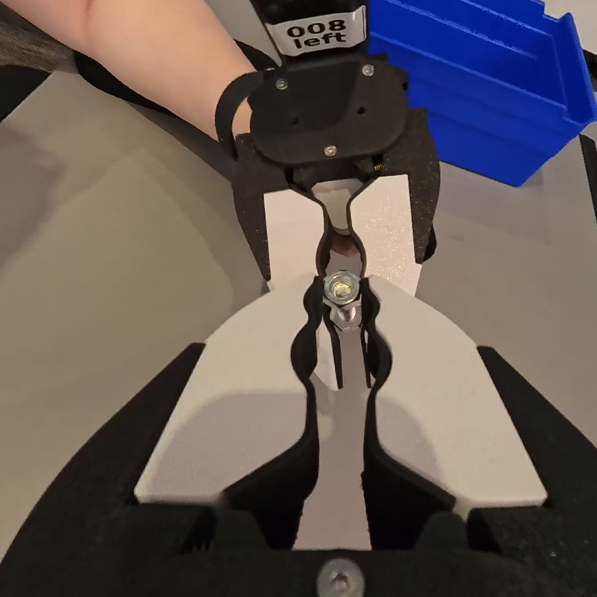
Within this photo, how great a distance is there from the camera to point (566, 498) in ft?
0.186

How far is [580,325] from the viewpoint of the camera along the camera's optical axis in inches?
13.59

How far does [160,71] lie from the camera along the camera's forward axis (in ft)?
1.065

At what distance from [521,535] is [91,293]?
0.296 metres

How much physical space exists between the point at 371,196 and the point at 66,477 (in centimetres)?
14.5

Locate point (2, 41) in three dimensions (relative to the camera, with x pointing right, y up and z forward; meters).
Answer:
(-0.988, 0.869, 1.516)

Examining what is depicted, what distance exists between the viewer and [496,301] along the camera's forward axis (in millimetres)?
343

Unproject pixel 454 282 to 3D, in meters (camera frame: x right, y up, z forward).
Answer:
(0.145, 0.013, 0.347)

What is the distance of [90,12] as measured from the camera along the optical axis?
1.077ft

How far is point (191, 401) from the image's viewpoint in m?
0.081

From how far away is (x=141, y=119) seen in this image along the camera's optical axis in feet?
1.251

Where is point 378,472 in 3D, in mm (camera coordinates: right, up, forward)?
(15, -31, 68)

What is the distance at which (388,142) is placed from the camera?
17.0 centimetres

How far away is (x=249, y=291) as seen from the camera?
1.020ft
